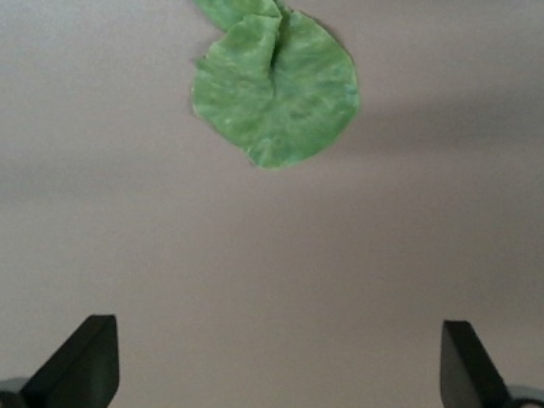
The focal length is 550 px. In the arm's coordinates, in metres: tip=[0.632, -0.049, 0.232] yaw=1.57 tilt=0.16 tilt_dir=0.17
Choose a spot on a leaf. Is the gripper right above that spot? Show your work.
Leaf: pixel (275, 87)
Spot straight below the gripper: (292, 146)
Offset right in the picture ≈ -0.010 m
Offset up in the picture ≈ 0.044 m
Picture right, in the arm's axes = (cos(yaw), sin(yaw)) = (cos(1.57), sin(1.57)) = (0.001, 1.000)
Picture up, in the arm's axes = (-sin(yaw), cos(yaw)) = (-1.000, 0.001)
Move = offset right * picture right + offset up * picture up = -0.010 * (0.001, 1.000) + 0.044 * (-1.000, 0.001) = (-0.044, -0.010) m
Goal = tip + move = (0.632, -0.049) + (-0.044, -0.010) = (0.588, -0.059) m
Length of the move = sqrt((-0.044)^2 + (-0.010)^2) = 0.045 m
Lined up (within 0.02 m)? 0.045 >= 0.02, so no
